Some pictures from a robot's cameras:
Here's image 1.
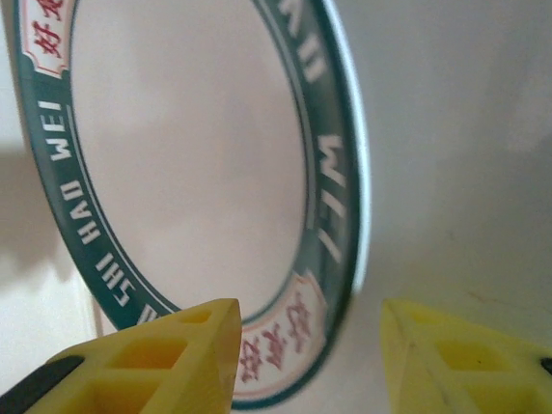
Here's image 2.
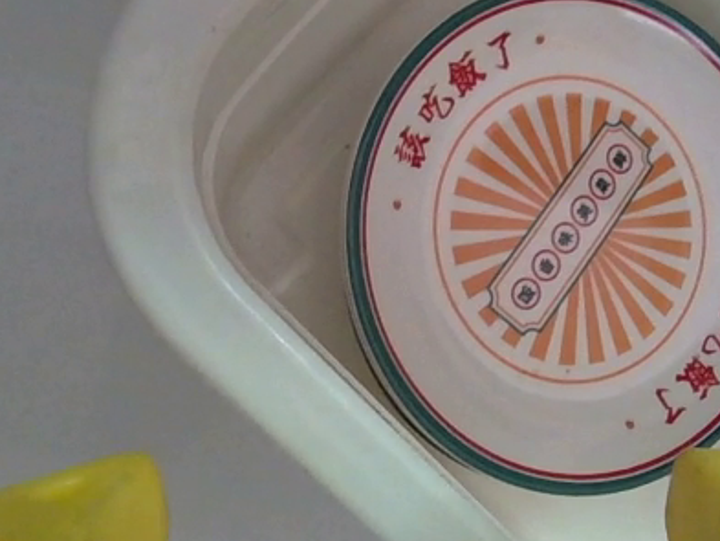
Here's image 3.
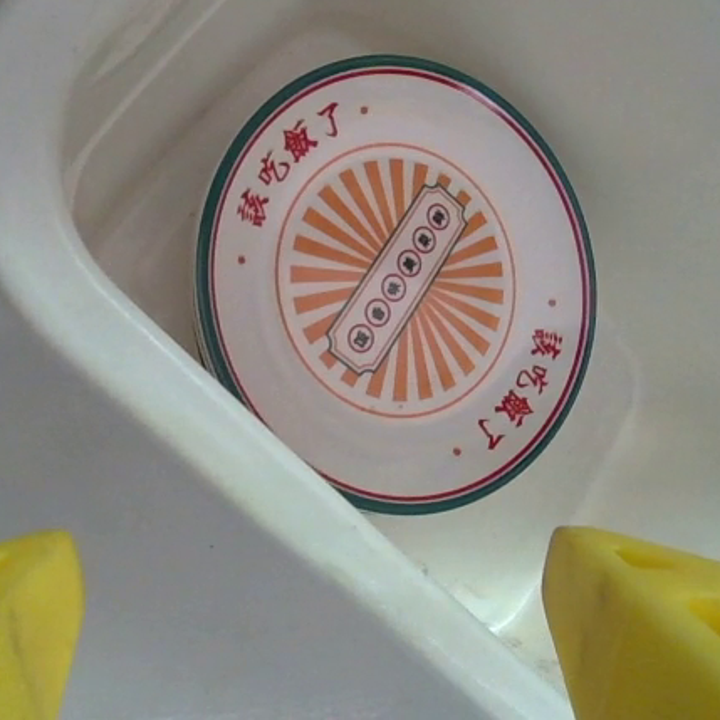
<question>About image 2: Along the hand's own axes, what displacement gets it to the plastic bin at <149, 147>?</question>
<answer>37mm left; 37mm up; 26mm forward</answer>
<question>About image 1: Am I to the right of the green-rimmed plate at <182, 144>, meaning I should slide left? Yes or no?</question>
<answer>yes</answer>
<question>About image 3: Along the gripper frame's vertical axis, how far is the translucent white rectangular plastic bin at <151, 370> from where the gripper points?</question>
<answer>19mm up</answer>
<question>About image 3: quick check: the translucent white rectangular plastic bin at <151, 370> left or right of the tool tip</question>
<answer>left</answer>
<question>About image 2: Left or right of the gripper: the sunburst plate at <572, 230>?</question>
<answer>right</answer>
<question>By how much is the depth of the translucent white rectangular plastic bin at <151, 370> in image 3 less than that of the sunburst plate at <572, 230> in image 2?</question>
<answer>163mm</answer>
